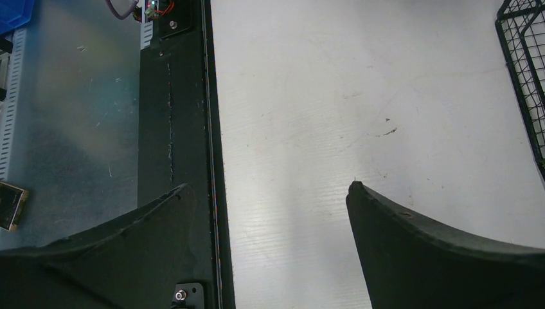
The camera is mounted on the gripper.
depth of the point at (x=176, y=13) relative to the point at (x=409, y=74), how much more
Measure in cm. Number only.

14.4

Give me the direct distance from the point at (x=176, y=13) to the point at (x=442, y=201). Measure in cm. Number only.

51.3

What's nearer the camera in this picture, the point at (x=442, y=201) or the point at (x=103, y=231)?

point at (x=103, y=231)

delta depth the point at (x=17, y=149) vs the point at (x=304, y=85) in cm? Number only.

17.4

